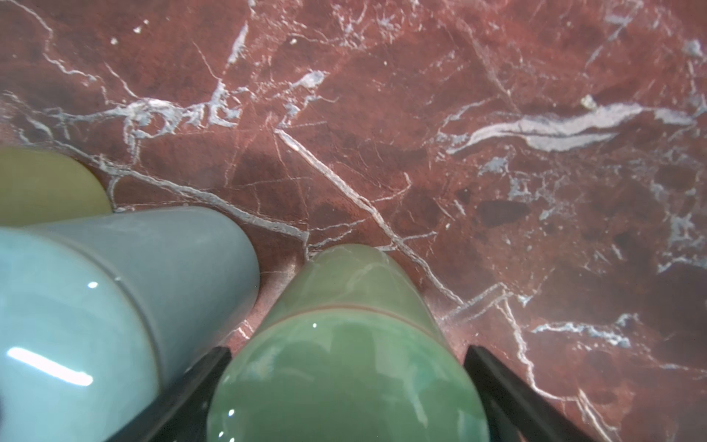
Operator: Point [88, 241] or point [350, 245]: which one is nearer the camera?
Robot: point [88, 241]
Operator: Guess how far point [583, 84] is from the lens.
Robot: 0.133 metres
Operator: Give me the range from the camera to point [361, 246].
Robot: 0.146 metres
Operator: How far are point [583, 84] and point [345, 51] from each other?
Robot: 0.130 metres
